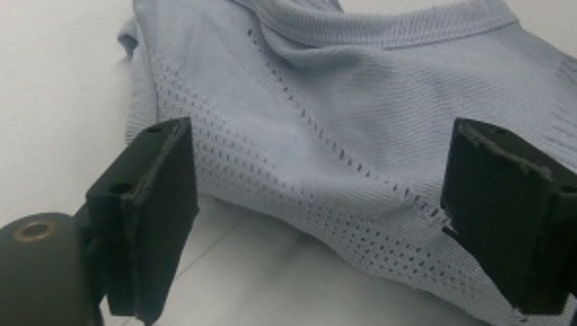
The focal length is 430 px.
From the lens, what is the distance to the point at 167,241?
91 mm

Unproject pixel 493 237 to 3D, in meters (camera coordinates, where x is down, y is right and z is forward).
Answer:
(0.017, 0.046, 0.093)

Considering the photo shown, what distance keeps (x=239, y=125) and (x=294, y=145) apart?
0.02 meters

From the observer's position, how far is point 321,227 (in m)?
0.16

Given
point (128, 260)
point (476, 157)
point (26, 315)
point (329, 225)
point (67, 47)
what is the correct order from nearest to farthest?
point (26, 315) < point (128, 260) < point (476, 157) < point (329, 225) < point (67, 47)

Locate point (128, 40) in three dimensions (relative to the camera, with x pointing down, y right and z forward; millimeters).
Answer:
(-61, -80, 217)

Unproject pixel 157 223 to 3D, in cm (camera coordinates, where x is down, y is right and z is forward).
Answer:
(1.2, -2.6, 8.5)

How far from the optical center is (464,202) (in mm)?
105

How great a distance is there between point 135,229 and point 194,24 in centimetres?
12.7

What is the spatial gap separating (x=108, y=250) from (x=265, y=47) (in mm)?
129

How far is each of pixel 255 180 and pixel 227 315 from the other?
0.182 feet

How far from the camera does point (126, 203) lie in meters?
0.07

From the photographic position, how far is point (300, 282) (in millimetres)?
177

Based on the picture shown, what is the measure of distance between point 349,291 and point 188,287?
0.220 feet

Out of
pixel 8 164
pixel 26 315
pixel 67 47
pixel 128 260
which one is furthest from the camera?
pixel 67 47

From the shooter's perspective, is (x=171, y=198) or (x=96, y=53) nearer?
(x=171, y=198)

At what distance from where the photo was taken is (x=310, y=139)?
6.55 inches

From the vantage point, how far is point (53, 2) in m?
0.24

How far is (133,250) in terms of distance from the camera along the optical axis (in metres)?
0.08

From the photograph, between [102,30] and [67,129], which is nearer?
[67,129]

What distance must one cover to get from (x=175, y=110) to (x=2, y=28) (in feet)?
0.43

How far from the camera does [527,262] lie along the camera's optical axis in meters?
0.08

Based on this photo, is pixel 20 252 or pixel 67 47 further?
pixel 67 47
